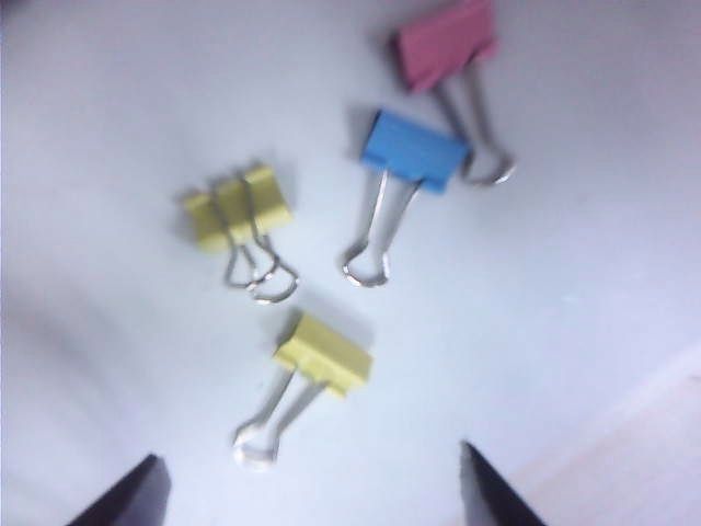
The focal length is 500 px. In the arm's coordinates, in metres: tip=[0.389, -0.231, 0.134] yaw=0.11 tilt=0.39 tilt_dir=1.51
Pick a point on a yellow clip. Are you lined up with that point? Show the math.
Yellow clip: at (334, 366)
Spot straight below the gripper: (316, 370)
Error right in the image: about 0.005 m
Error up in the image: about 0.001 m
Image right, in the arm's axes = (cos(yaw), sin(yaw)) = (cos(0.11), sin(0.11)) = (0.994, 0.110)
Image up, in the arm's axes = (-sin(yaw), cos(yaw)) = (-0.110, 0.994)
Move = error right * image right + error up * image up = 0.005 * (0.994, 0.110) + 0.001 * (-0.110, 0.994) = (0.005, 0.002) m
Goal = tip + move = (0.389, -0.231) + (0.005, 0.002) = (0.394, -0.229) m
Length of the move = sqrt(0.005^2 + 0.002^2) = 0.005 m
Lined up (within 0.02 m)? 0.005 < 0.02, so yes
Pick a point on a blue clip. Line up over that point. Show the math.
Blue clip: at (417, 153)
Spot straight below the gripper: (316, 370)
Error right in the image: about 0.026 m
Error up in the image: about 0.064 m
Image right, in the arm's axes = (cos(yaw), sin(yaw)) = (cos(0.11), sin(0.11)) = (0.994, 0.110)
Image up, in the arm's axes = (-sin(yaw), cos(yaw)) = (-0.110, 0.994)
Move = error right * image right + error up * image up = 0.026 * (0.994, 0.110) + 0.064 * (-0.110, 0.994) = (0.019, 0.066) m
Goal = tip + move = (0.389, -0.231) + (0.019, 0.066) = (0.408, -0.165) m
Length of the move = sqrt(0.019^2 + 0.066^2) = 0.069 m
Lined up before the move (within 0.02 m)? 0.069 >= 0.02, so no
